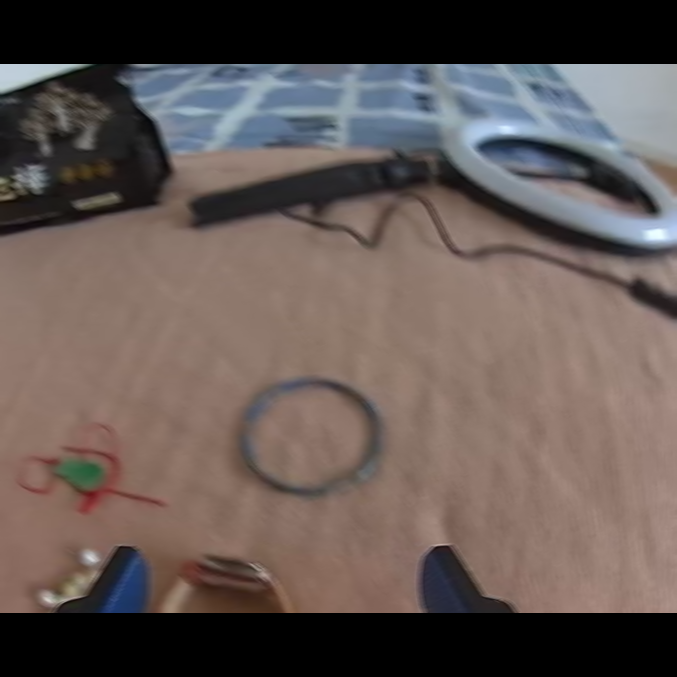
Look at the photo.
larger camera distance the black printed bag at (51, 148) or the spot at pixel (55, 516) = black printed bag at (51, 148)
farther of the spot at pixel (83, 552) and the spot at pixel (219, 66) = spot at pixel (219, 66)
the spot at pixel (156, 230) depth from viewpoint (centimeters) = 39
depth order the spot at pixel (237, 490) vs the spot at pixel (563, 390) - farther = spot at pixel (563, 390)
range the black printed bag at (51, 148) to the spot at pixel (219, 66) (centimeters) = 60
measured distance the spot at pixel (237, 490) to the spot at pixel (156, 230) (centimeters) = 26
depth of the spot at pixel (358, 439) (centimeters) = 24
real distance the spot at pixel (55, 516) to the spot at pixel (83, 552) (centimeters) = 3
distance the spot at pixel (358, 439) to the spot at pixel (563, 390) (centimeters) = 12
